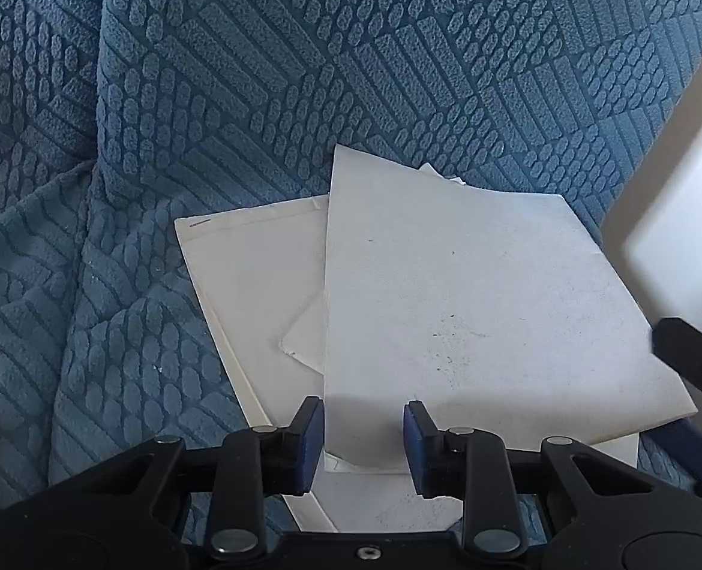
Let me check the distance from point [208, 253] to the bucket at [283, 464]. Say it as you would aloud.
can't see any bucket
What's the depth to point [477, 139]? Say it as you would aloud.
twenty-eight centimetres
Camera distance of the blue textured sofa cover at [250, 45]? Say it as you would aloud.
nineteen centimetres
